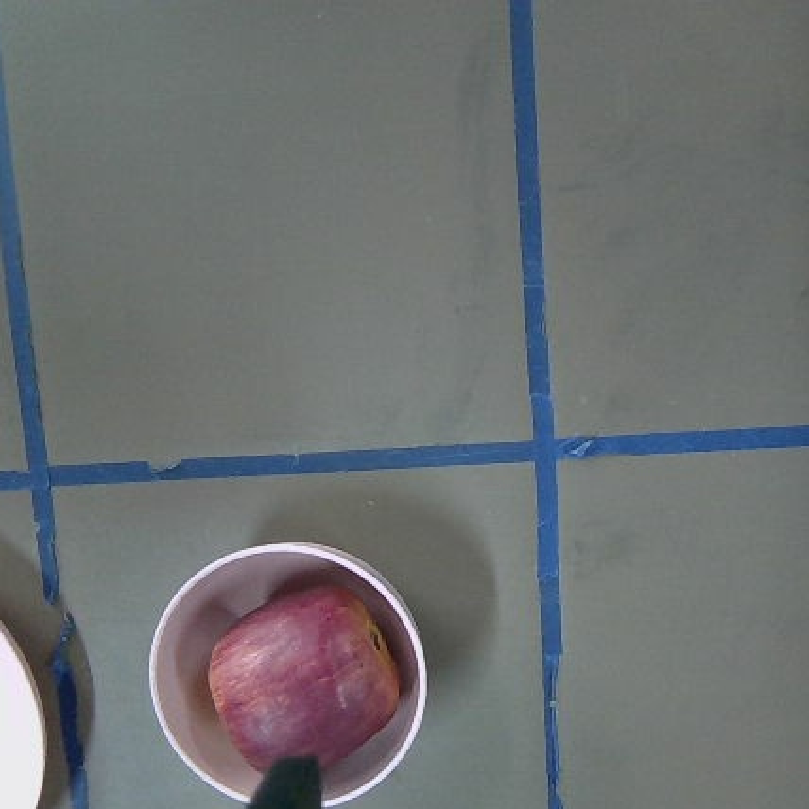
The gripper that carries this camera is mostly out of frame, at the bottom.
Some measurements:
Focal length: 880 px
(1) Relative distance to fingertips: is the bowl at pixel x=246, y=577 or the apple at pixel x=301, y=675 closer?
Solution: The apple.
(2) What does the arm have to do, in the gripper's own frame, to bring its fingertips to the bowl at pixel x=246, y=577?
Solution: 13.8 cm to the left; 2.3 cm down; 23.9 cm forward.
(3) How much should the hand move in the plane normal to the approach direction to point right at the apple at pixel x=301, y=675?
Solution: 10.2 cm to the left; 5.1 cm down.
